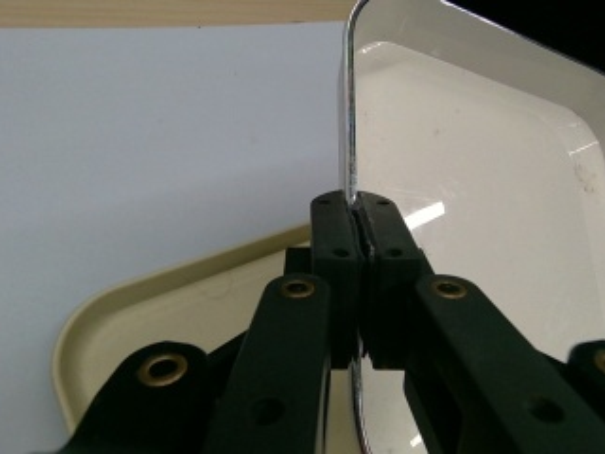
Determine whether the surface at <154, 296> or the surface at <318, 218> is closer to the camera.
=> surface at <318, 218>
Need to know the nearer one: the surface at <218, 139> or the surface at <339, 203>.
=> surface at <339, 203>
Identify whichever of the surface at <360, 314> and the surface at <235, 314> lies farther from the camera.
=> surface at <235, 314>
Let me know the depth of the surface at <275, 267>. In centimetres, please. Round it. Leave out the unit.
=> 23
Compute the norm of the vector from the surface at <360, 314> to the surface at <275, 267>. In centimetres, please. Round it. Leave out the unit.
=> 15
